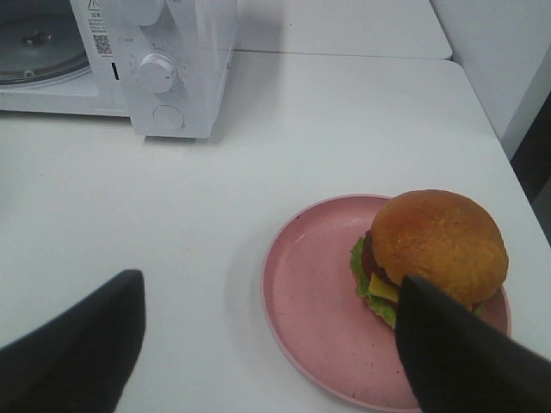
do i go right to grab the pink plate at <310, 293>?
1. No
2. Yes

2. Yes

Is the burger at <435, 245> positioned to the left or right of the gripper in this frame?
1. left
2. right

2. right

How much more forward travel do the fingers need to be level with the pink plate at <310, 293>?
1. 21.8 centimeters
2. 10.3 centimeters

1. 21.8 centimeters

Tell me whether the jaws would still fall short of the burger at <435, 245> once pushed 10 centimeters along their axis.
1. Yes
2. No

1. Yes

